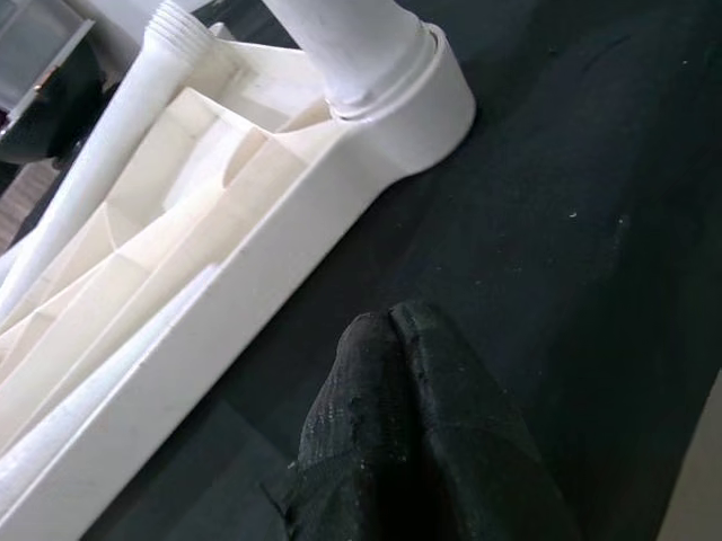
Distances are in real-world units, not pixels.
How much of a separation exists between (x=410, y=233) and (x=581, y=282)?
0.059m

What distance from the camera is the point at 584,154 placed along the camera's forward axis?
14.2 cm

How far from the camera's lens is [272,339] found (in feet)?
0.571

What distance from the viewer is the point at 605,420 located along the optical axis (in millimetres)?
107

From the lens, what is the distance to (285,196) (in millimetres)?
166

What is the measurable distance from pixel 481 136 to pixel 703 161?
0.069 meters

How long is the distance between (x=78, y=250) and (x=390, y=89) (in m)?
0.210

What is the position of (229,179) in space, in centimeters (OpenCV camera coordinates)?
(-5.6, -3.9, 19.2)

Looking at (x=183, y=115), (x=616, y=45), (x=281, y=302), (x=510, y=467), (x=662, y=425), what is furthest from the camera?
(x=183, y=115)

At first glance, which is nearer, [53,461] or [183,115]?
[53,461]

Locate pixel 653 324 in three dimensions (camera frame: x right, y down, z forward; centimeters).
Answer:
(7.1, 1.2, 11.2)

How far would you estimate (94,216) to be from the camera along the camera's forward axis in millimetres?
272

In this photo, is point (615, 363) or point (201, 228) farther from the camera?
point (201, 228)

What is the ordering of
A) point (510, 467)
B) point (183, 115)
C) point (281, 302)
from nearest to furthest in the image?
point (510, 467) → point (281, 302) → point (183, 115)

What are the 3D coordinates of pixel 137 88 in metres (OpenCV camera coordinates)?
(-0.138, -0.114, 0.278)

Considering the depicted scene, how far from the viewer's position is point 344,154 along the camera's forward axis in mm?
167

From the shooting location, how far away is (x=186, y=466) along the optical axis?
170 millimetres

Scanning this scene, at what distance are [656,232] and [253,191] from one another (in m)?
0.143

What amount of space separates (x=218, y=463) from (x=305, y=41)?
147mm

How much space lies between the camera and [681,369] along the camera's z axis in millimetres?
104

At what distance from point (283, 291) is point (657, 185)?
0.142m

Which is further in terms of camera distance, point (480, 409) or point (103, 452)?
point (103, 452)

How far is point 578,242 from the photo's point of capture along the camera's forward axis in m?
0.132
